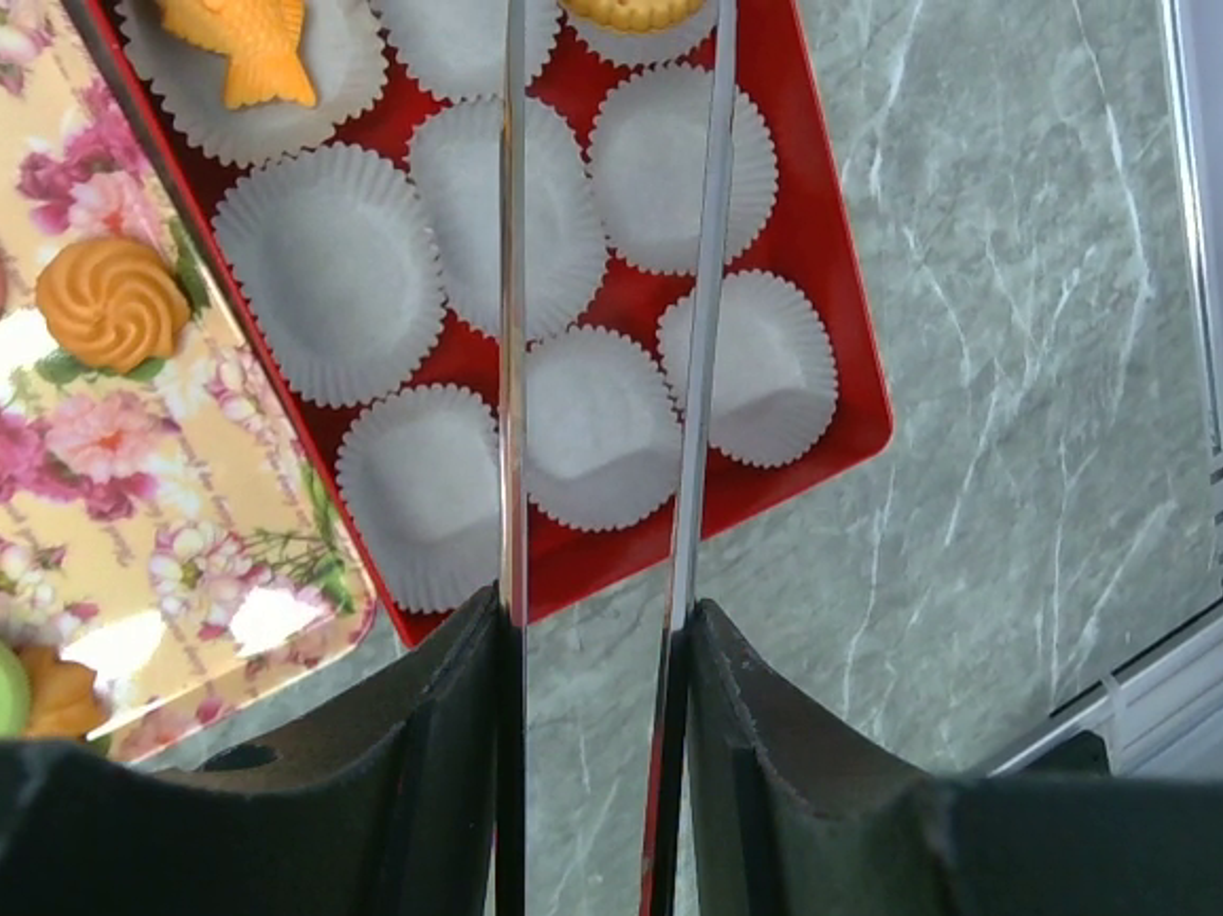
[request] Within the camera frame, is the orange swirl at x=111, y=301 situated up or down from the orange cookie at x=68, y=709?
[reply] up
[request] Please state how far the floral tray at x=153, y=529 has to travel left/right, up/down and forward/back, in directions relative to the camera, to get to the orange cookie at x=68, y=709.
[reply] 2.8 cm to the left; 6.2 cm down; 0.3 cm back
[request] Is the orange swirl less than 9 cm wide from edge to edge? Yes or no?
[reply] yes
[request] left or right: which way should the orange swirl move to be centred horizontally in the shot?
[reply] right
